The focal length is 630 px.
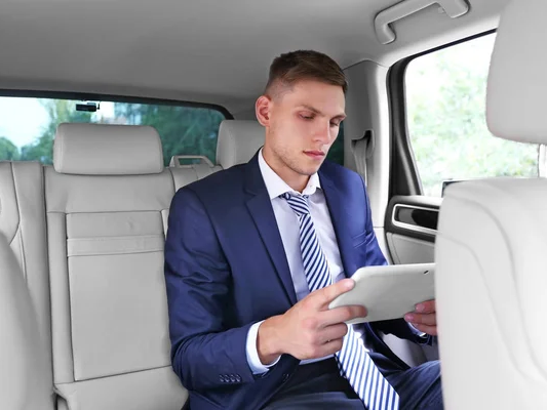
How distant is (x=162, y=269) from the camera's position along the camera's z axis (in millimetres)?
2003

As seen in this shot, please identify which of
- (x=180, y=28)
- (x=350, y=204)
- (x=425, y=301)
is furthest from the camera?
(x=180, y=28)

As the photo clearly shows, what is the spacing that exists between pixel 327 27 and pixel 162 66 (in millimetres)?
807

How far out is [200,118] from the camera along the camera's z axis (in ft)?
11.5

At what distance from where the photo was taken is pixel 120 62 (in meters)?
2.68

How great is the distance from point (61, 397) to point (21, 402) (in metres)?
0.63

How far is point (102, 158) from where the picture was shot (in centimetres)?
207

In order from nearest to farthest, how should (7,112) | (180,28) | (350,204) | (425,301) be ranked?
(425,301) < (350,204) < (180,28) < (7,112)

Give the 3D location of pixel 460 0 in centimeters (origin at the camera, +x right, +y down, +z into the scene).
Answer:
(56, -62, 190)

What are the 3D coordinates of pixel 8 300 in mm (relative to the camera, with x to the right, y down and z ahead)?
(-539, 195, 1291)

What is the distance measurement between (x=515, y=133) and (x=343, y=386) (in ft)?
2.70

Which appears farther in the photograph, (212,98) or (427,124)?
(212,98)

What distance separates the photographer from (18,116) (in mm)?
3015

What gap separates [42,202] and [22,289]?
635 millimetres

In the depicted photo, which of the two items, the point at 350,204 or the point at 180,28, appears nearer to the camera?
the point at 350,204

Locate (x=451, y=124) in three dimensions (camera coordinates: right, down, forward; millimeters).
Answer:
(657, -298, 2337)

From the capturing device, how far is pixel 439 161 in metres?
2.50

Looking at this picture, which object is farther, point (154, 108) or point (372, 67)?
point (154, 108)

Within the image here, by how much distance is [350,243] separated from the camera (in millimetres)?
1697

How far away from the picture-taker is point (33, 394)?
4.22 feet

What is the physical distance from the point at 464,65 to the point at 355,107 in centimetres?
59

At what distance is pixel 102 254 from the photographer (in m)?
1.94

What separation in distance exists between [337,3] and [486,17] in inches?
19.8
